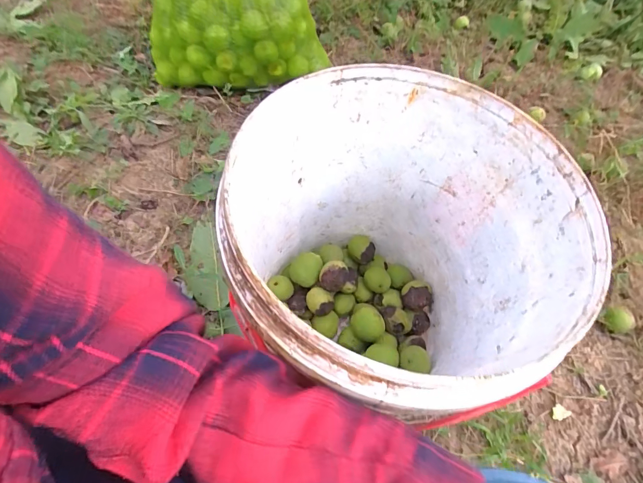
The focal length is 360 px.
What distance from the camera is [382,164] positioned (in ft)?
1.536

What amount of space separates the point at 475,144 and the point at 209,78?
2.222ft

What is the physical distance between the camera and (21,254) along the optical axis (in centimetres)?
14.1

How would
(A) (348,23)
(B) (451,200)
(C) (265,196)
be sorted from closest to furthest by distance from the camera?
(C) (265,196), (B) (451,200), (A) (348,23)

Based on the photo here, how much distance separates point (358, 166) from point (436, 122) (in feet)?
0.362

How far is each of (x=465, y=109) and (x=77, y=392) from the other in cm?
39.6

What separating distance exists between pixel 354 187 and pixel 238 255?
0.301 meters

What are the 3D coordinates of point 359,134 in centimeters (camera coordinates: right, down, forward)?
(4.5, -12.7, 43.1)

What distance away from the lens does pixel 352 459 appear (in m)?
0.206

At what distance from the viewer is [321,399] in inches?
8.93

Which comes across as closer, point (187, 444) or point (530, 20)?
point (187, 444)

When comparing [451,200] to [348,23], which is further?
[348,23]

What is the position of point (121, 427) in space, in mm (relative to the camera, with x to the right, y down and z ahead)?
(-104, 97, 188)

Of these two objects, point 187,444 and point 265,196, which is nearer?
point 187,444

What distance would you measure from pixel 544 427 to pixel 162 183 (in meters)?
0.815

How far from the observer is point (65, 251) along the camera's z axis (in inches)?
6.42

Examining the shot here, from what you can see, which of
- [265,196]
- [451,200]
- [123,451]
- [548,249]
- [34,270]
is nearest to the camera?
[34,270]

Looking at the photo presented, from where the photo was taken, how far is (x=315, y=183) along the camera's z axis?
474 mm

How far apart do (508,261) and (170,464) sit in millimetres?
367

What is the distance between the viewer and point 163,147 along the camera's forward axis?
83.6 centimetres

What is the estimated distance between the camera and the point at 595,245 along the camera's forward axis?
0.283 m

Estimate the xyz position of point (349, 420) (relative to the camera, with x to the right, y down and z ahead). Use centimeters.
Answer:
(1.7, 11.0, 22.2)

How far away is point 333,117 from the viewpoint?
1.304 ft
